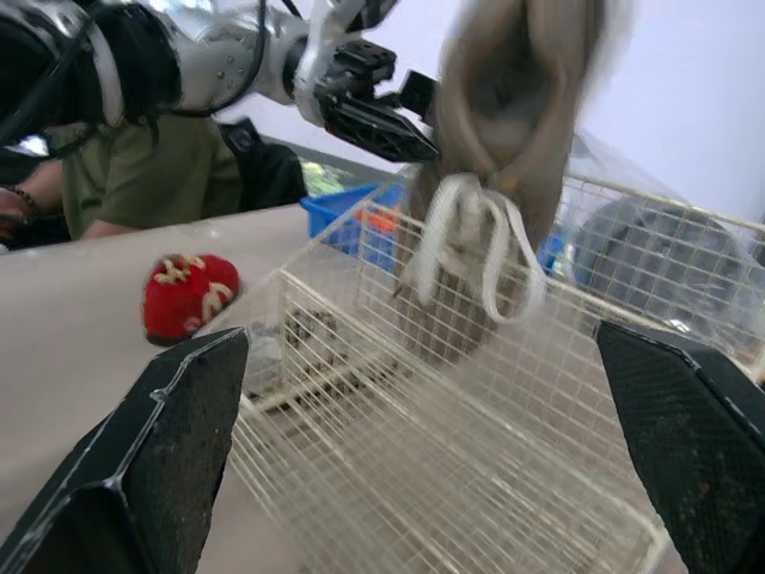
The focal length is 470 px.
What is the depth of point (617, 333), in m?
0.09
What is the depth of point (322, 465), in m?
0.33
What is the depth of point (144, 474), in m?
0.06
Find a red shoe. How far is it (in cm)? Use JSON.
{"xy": [189, 289], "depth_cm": 44.8}
